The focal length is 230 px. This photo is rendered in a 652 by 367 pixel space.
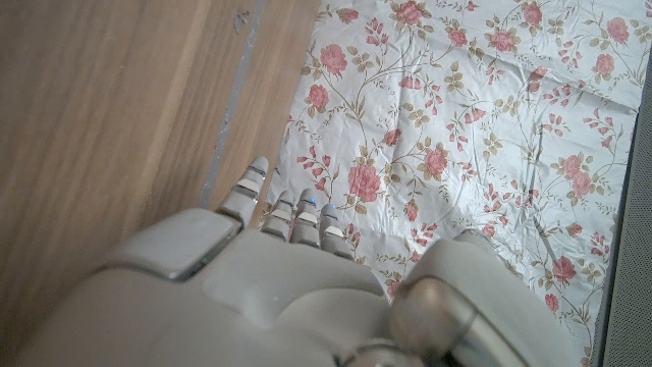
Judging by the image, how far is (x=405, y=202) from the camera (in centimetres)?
53.9

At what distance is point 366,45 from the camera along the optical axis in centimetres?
53.2

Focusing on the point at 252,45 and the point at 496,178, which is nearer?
the point at 252,45

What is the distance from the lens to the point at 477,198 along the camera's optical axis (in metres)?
0.542

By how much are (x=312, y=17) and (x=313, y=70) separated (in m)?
0.094

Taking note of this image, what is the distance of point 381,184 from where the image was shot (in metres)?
0.536

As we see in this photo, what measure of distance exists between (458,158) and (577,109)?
0.341 meters

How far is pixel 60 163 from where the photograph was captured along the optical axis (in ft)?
0.321

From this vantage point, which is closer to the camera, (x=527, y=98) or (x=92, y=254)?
(x=92, y=254)

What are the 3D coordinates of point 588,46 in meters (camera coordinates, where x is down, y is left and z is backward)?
(-0.338, -0.651, -0.571)

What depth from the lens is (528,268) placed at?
54.5cm

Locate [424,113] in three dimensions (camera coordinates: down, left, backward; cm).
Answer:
(-17.2, -22.7, -54.5)

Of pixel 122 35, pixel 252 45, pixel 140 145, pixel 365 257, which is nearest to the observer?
pixel 122 35

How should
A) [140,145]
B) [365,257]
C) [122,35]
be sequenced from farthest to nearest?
1. [365,257]
2. [140,145]
3. [122,35]

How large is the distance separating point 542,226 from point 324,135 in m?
0.571

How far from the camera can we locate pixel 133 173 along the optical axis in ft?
0.448

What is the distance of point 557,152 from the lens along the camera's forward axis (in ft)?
1.863

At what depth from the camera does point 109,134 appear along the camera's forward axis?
11.5 centimetres

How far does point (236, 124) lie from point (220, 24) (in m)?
0.094

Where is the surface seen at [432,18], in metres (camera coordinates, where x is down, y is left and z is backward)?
(-0.382, -0.246, -0.543)

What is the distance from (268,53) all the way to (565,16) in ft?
2.501

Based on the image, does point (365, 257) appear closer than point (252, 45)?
No

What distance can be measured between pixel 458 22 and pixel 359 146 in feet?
1.217
